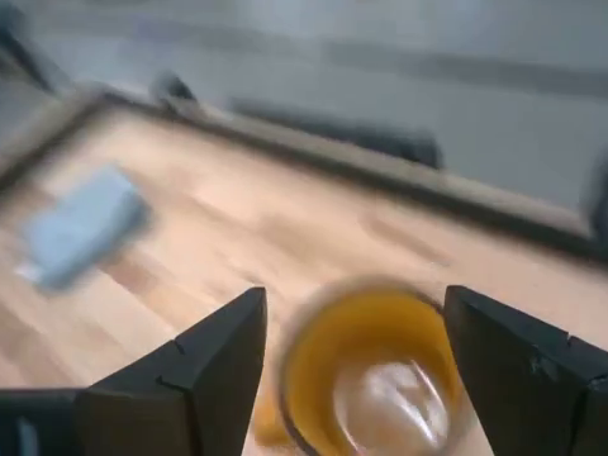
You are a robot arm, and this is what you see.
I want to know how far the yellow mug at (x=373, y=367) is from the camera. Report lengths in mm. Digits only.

324

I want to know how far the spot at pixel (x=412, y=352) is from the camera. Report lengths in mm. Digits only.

315

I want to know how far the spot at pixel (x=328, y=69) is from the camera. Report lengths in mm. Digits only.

2133

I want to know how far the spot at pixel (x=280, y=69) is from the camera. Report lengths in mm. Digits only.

2282

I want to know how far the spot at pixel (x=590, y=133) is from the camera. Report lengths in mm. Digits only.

1390

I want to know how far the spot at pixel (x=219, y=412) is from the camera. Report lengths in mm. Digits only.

70

